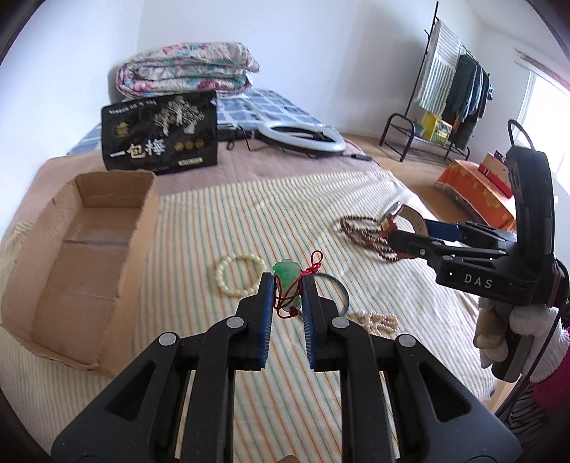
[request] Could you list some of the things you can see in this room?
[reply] I can see an open box, a bed with patterned fabric, beads, a green piece with a red cord, black gripper fingers, a gloved hand and clothes hanging on a rack.
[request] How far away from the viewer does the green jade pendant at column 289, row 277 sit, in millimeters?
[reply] 121 mm.
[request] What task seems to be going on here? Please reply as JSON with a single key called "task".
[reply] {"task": "picking up a green piece with a red cord using a gripper"}
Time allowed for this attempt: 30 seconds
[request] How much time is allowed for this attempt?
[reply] The time allowed for this attempt is 30 seconds.
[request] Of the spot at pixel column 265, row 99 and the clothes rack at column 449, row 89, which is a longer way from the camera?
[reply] The clothes rack at column 449, row 89.
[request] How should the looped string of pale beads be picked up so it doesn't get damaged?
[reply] Grip it gently and lift it slowly without tugging, so the string doesn't snap.
